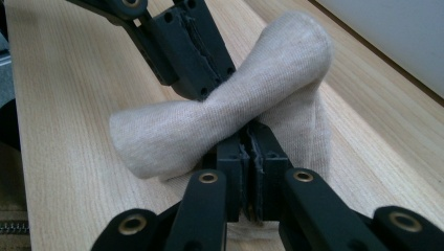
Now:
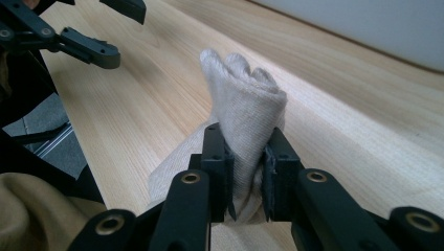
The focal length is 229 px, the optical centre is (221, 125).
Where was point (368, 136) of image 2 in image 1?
[385, 166]
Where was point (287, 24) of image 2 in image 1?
[319, 18]
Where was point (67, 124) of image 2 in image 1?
[7, 52]
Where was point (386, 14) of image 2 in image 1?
out of view
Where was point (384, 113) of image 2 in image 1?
[407, 147]
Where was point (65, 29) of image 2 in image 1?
moved
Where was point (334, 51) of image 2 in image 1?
[365, 64]
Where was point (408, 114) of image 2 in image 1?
[433, 156]
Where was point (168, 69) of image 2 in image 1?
hidden
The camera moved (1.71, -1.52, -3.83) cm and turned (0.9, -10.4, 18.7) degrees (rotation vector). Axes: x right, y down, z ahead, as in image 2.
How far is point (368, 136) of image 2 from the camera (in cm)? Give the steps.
Match in image 1: (385, 166)
Lens distortion: small
With the camera's turn undone = (385, 166) rotated by (-0.9, 10.4, -18.7) degrees = (464, 105)
Disparity in x = 464 - 368 = 96 px
Pixels from centre = 464 - 221 = 243 px
Depth = (focal length × move right - pixels from centre × move ahead) / disparity = (229 × 1.71 - 243 × (-3.83)) / 96 = (391.59 - (-930.69)) / 96 = 1322.28 / 96 = 13.8 cm
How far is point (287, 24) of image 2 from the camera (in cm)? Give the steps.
Match in image 1: (319, 18)
Lens distortion: small
With the camera's turn undone = (319, 18) rotated by (-0.9, 10.4, -18.7) degrees = (327, -21)
Disparity in y = -21 - 24 = -45 px
Pixels from centre = -21 - 125 = -146 px
Depth = (focal length × move down - pixels from centre × move ahead) / disparity = (229 × (-1.52) - (-146) × (-3.83)) / (-45) = (-348.08 - 559.18) / (-45) = -907.26 / (-45) = 20.2 cm
